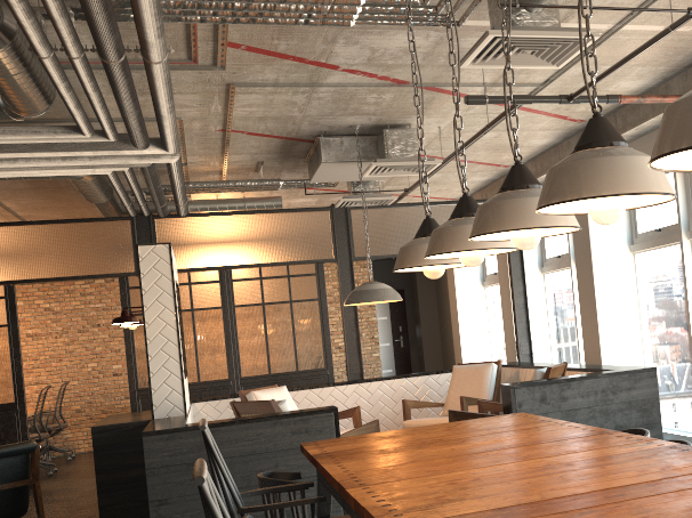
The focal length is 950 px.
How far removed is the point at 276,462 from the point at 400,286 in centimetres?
1209

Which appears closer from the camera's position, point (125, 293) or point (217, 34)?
point (217, 34)

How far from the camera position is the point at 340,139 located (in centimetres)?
892

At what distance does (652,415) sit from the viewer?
6.79m

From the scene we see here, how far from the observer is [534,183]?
9.69 feet

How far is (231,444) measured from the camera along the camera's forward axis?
6.40 m

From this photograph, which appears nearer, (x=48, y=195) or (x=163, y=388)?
(x=163, y=388)

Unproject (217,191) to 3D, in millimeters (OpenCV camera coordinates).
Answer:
(-1221, -672, 10289)

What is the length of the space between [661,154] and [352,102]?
6163 mm

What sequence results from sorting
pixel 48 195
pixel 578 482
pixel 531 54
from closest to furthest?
pixel 578 482 < pixel 531 54 < pixel 48 195

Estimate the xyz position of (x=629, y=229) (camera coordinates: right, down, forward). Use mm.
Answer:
(2806, -311, 9251)

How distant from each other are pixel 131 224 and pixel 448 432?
674cm

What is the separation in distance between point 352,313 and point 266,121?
124 inches

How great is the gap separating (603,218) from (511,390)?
4.51 metres

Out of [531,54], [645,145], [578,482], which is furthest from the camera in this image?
[645,145]

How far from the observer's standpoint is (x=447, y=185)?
40.6 feet

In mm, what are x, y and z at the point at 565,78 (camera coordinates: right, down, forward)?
(1655, -1398, 7193)

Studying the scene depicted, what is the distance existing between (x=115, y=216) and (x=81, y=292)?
14.5 feet

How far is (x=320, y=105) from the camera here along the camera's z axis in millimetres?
7771

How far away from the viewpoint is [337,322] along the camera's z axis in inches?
614

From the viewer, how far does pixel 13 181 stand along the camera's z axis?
34.1 ft

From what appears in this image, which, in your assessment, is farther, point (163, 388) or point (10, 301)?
point (10, 301)

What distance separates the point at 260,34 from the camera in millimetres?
5962
